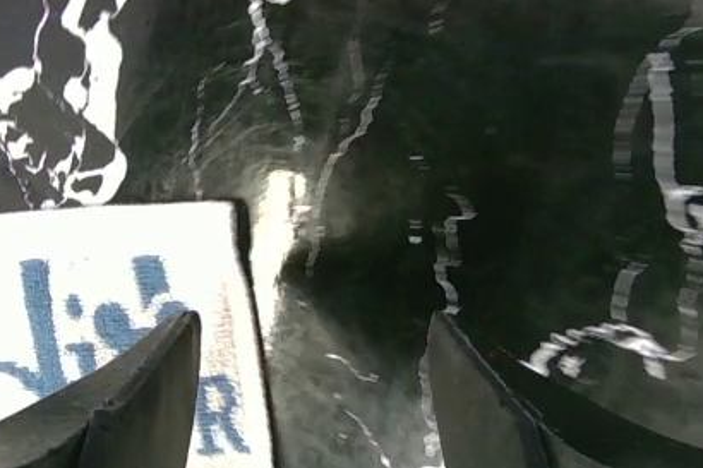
Lateral shift needed to align the end effector with the towel at (x=45, y=294)? I need it in centimeters. No need to be exact. Tell me briefly. Answer: Roughly 8 cm left.
Estimate how far from the lens the towel at (x=45, y=294) is. I need it in centimeters. No need to be exact. Tell me briefly. Answer: The camera is 20 cm from the towel at (x=45, y=294).
